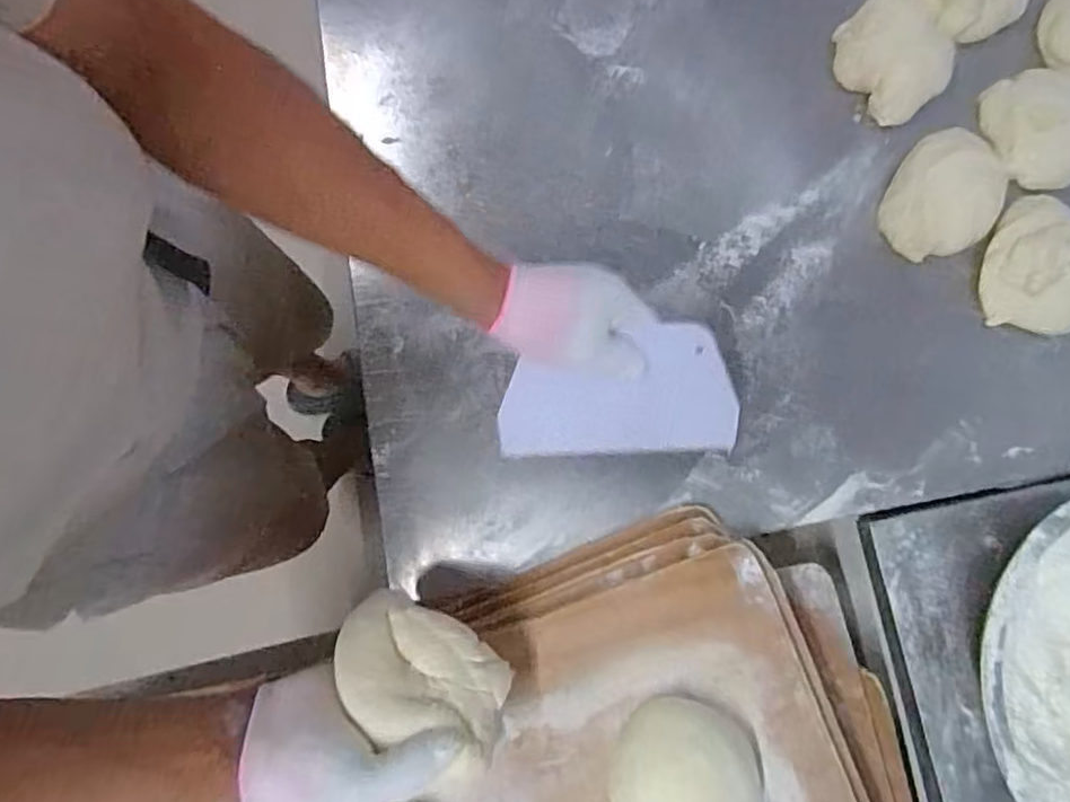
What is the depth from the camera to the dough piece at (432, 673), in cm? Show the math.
Opposite edges: (336, 642), (502, 725)
Actual span parallel to the image plane ≈ 11.9 cm
Span in pixels = √((502 - 336)² + (725 - 642)²) = 186 px
Focal length ≈ 670 px
Distance = focal length × actual span / span in pixels = 670 × 11.9 / 186 = 42.9 cm
